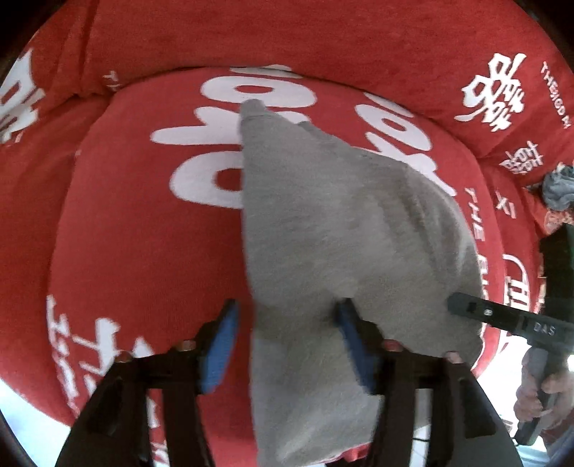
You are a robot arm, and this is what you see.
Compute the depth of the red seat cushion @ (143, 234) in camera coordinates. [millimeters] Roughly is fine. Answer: 161 millimeters.
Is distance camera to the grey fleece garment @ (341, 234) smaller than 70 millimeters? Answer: No.
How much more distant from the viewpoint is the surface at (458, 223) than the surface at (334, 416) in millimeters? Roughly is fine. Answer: 60 millimeters.
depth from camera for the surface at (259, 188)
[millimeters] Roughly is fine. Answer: 137 millimeters.
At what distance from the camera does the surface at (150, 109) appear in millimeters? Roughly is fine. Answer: 192 millimeters.
